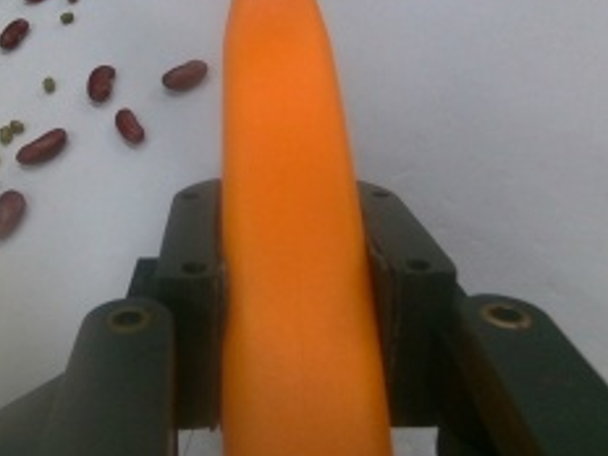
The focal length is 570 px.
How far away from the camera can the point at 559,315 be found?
0.527ft

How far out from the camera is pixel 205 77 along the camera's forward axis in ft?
0.625

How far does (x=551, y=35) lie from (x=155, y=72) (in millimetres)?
141

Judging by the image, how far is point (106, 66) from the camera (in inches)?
7.34

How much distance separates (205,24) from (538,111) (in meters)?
0.118

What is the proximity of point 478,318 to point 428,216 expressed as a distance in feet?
0.334

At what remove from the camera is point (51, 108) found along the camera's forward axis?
0.181m

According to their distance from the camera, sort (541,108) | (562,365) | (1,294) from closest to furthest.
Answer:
(562,365), (1,294), (541,108)

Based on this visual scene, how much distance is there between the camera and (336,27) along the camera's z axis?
0.678 ft

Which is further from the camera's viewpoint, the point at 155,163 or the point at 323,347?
the point at 155,163

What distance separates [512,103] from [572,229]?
1.85 inches

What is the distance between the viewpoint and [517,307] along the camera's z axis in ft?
0.248

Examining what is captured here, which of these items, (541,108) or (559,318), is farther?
(541,108)

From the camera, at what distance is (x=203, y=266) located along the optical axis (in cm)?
7.9

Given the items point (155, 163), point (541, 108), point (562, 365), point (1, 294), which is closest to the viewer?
point (562, 365)

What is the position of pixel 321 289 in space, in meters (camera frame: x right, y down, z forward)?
(0.002, 0.008, 0.079)

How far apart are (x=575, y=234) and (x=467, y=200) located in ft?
0.099

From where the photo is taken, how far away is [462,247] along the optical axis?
168 millimetres

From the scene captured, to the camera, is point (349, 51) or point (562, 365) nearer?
point (562, 365)

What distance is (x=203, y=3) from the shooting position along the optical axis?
208 millimetres

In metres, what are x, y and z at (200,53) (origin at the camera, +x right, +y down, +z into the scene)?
(-0.037, -0.062, 0.196)

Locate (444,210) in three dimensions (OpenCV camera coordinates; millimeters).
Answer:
(40, -5, 173)
